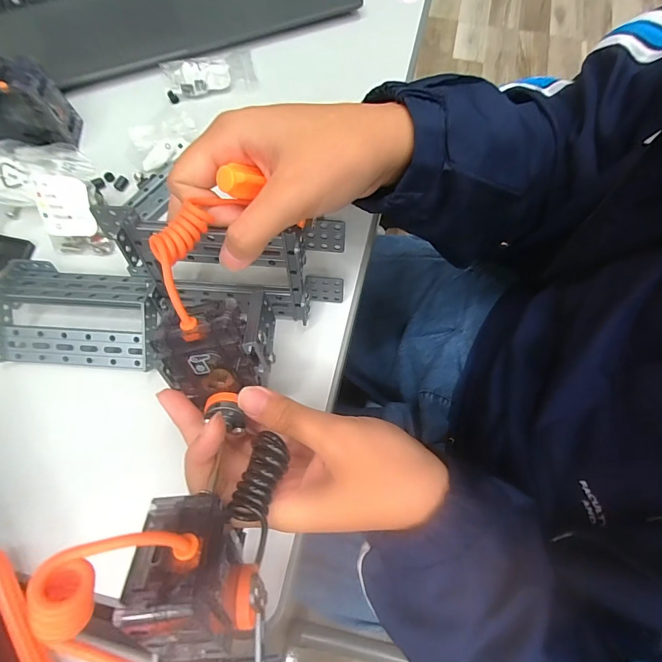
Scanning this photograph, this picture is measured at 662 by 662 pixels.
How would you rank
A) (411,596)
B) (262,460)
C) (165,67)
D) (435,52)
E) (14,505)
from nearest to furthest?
(262,460), (411,596), (14,505), (165,67), (435,52)

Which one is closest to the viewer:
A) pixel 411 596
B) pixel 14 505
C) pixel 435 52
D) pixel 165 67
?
pixel 411 596

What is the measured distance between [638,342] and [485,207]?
0.120 meters

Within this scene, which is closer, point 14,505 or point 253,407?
point 253,407

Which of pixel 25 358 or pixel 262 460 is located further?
pixel 25 358

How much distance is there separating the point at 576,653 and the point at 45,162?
1.570 ft

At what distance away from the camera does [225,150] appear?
190mm

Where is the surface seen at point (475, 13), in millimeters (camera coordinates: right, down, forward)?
(459, -1003, 1200)

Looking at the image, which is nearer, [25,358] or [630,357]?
[630,357]

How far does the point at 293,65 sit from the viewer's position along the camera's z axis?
1.230 feet

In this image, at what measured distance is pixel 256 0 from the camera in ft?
1.279

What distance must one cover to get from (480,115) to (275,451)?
0.219 m

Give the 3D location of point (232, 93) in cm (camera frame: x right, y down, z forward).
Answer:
(-8.4, -20.6, 33.9)

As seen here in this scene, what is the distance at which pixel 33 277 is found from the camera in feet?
0.885

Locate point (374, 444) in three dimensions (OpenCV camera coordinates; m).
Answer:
(0.022, 0.056, 0.185)

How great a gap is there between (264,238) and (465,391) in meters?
0.272

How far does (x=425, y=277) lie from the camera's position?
447 millimetres

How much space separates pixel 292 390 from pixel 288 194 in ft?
0.421

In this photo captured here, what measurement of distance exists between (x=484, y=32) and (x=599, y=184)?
4.302ft

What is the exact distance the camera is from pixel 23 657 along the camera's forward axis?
197 millimetres

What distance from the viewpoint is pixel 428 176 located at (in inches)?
8.50

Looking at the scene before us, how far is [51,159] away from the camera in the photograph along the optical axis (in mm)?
315

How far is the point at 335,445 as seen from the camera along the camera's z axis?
18.5cm
